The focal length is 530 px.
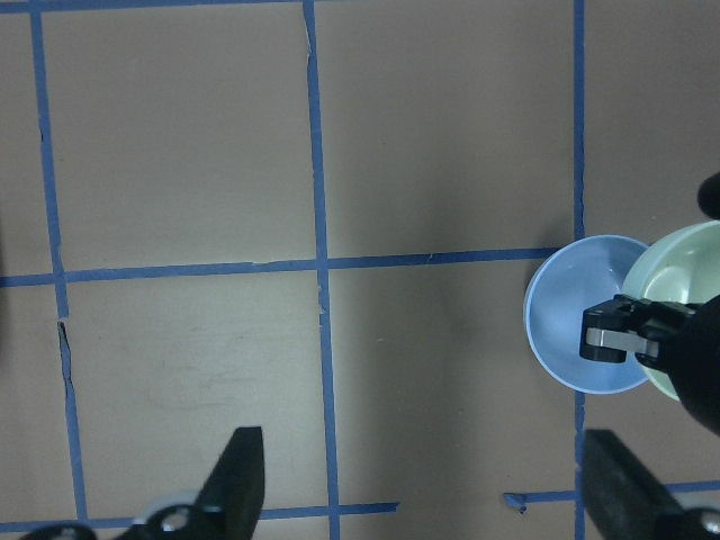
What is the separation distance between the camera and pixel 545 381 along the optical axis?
50.6 cm

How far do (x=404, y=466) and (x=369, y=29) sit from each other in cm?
40.7

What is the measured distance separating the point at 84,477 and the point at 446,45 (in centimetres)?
52.7

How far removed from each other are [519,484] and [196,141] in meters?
0.448

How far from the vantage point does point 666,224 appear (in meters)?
0.488

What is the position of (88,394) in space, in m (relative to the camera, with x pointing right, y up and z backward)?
(-0.265, -0.119, -0.496)

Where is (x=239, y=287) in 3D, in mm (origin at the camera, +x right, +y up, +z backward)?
(-120, -18, -486)

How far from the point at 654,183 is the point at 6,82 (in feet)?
1.924

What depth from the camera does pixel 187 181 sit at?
47.4 centimetres

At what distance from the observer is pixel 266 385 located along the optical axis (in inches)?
19.60

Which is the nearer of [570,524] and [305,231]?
[305,231]

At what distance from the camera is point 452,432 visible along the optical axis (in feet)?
1.675

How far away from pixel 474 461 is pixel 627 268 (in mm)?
233

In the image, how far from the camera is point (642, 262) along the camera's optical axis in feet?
1.037

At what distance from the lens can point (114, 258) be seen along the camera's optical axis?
48.2 centimetres

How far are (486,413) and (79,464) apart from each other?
1.297ft

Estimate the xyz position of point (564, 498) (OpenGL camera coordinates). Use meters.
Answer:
(0.194, -0.229, -0.522)

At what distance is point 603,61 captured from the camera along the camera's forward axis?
0.465 meters

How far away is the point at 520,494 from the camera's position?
51.9 cm

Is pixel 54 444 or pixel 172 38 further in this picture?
pixel 54 444
